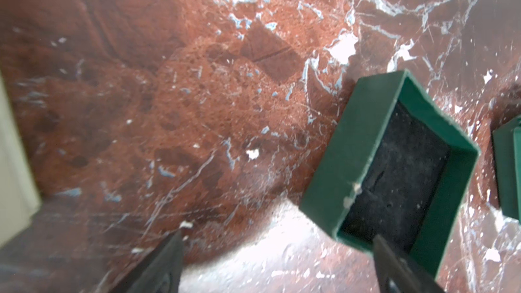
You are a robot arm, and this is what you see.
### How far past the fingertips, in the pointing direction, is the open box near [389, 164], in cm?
3.9 centimeters.

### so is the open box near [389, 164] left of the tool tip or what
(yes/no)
No.

